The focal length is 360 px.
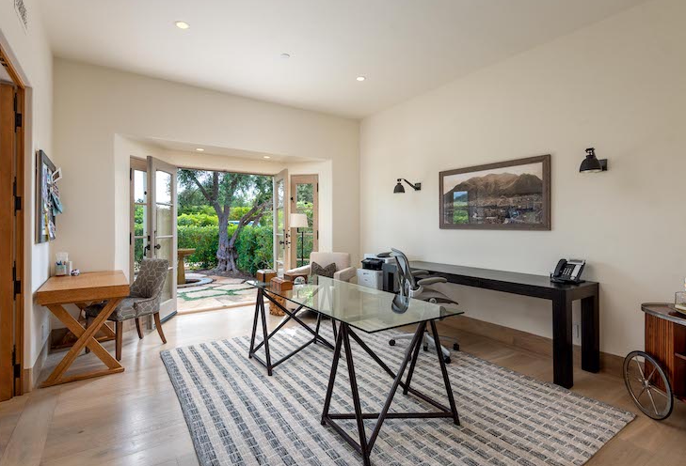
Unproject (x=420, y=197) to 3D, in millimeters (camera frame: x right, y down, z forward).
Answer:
(1024, -467, 4780)

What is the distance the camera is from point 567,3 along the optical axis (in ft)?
9.16

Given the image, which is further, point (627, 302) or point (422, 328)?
point (627, 302)

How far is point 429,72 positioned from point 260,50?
1874 millimetres

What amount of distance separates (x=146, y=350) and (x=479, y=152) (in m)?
4.05

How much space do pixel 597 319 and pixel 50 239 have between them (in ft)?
16.1

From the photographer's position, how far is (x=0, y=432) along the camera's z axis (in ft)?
7.06

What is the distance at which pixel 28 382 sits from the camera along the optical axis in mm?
2690

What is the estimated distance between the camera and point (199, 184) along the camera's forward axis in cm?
987

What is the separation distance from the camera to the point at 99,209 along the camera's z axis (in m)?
3.90

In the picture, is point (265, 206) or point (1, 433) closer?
point (1, 433)

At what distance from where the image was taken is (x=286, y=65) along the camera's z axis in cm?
389

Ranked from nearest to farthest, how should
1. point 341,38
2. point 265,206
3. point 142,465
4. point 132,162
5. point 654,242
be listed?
1. point 142,465
2. point 654,242
3. point 341,38
4. point 132,162
5. point 265,206

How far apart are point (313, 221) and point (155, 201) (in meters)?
2.34

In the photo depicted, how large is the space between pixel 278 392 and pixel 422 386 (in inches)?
42.3

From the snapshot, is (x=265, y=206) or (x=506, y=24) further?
(x=265, y=206)

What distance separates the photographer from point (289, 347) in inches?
141

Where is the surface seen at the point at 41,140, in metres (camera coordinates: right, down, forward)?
(-2.56, -0.79, 3.09)

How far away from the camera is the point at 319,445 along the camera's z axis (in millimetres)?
2004

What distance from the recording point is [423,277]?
12.8ft

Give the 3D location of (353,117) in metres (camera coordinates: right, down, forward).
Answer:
(0.17, -1.85, 5.79)

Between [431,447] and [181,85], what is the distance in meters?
4.56

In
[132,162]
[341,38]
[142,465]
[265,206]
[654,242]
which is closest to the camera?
[142,465]
